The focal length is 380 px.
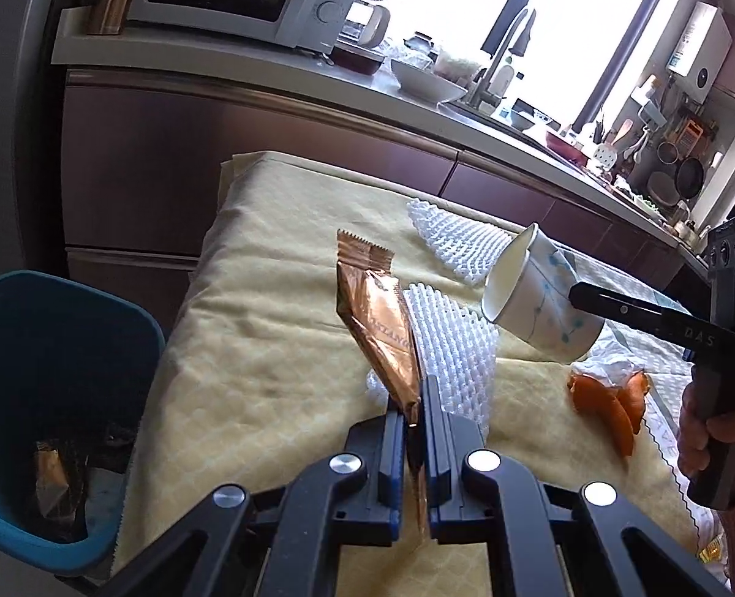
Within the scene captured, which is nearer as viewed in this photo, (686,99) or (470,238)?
(470,238)

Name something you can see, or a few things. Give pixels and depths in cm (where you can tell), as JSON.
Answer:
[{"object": "yellow tablecloth", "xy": [260, 362], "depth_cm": 18.9}, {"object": "cup", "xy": [535, 304], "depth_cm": 21.4}, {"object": "blue bin", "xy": [8, 325]}, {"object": "copper-coloured snack wrapper", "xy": [375, 325], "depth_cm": 11.1}]

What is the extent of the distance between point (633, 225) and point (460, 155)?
82.6cm

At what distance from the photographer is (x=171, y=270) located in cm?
64.2

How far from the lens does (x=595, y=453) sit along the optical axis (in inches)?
8.73

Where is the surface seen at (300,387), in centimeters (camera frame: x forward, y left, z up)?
(18.8, 3.5, -4.5)

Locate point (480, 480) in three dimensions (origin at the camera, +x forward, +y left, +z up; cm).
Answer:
(7.2, -2.3, -3.9)

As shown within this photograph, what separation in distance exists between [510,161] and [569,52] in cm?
110.6

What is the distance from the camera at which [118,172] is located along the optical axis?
485 millimetres

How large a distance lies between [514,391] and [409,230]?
192 mm

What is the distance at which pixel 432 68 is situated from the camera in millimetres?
990

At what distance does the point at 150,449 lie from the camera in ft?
0.444

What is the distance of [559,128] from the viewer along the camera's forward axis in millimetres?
1460

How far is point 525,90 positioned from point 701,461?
159.8cm

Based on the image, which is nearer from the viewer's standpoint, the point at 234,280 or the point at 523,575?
the point at 523,575

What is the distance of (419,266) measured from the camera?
0.325m

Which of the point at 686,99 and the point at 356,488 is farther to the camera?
the point at 686,99

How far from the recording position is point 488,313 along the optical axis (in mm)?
221
